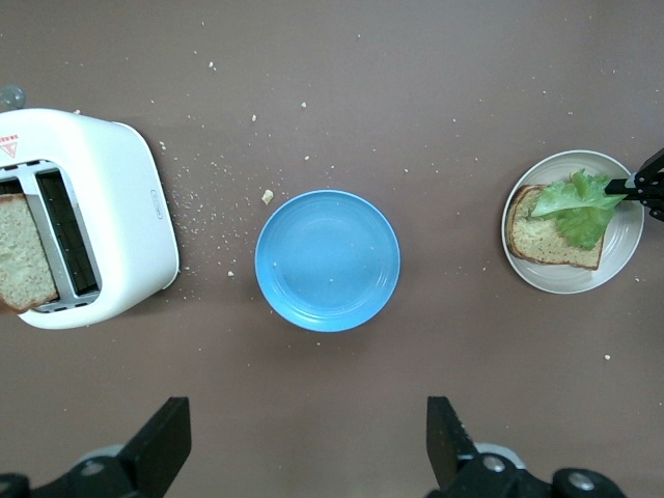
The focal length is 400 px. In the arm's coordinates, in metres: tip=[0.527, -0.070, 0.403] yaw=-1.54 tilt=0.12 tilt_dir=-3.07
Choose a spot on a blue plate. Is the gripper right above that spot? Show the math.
Blue plate: at (328, 259)
Spot straight below the gripper: (326, 238)
Gap right in the picture ≈ 0.001 m
Gap up in the picture ≈ -0.031 m
Picture right, in the arm's axes = (cos(yaw), sin(yaw)) = (cos(-1.54), sin(-1.54)) = (0.031, -1.000)
Picture up, in the arm's axes = (-sin(yaw), cos(yaw)) = (1.000, 0.031)
Move = gap right × picture right + gap up × picture up = 0.001 × (0.031, -1.000) + (-0.031) × (1.000, 0.031) = (-0.031, -0.002) m
Target = tip + move = (0.527, -0.070) + (-0.031, -0.002) = (0.496, -0.072) m
Length of the move = √((-0.031)² + (-0.002)²) = 0.031 m
Lined up (within 0.02 m)? 0.031 ≥ 0.02, so no
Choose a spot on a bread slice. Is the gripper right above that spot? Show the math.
Bread slice: at (26, 279)
Spot straight below the gripper: (326, 238)
Gap right in the picture ≈ -0.283 m
Gap up in the picture ≈ -0.002 m
Picture right, in the arm's axes = (cos(yaw), sin(yaw)) = (cos(-1.54), sin(-1.54)) = (0.031, -1.000)
Picture up, in the arm's axes = (-sin(yaw), cos(yaw)) = (1.000, 0.031)
Move = gap right × picture right + gap up × picture up = -0.283 × (0.031, -1.000) + (-0.002) × (1.000, 0.031) = (-0.011, 0.283) m
Target = tip + move = (0.527, -0.070) + (-0.011, 0.283) = (0.516, 0.213) m
Length of the move = √((-0.011)² + 0.283²) = 0.283 m
Lined up (within 0.02 m)? 0.283 ≥ 0.02, so no
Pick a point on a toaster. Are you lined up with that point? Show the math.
Toaster: at (84, 170)
Spot straight below the gripper: (326, 238)
Gap right in the picture ≈ -0.232 m
Gap up in the picture ≈ 0.098 m
Picture right, in the arm's axes = (cos(yaw), sin(yaw)) = (cos(-1.54), sin(-1.54)) = (0.031, -1.000)
Picture up, in the arm's axes = (-sin(yaw), cos(yaw)) = (1.000, 0.031)
Move = gap right × picture right + gap up × picture up = -0.232 × (0.031, -1.000) + 0.098 × (1.000, 0.031) = (0.091, 0.235) m
Target = tip + move = (0.527, -0.070) + (0.091, 0.235) = (0.618, 0.165) m
Length of the move = √(0.091² + 0.235²) = 0.252 m
Lined up (within 0.02 m)? 0.252 ≥ 0.02, so no
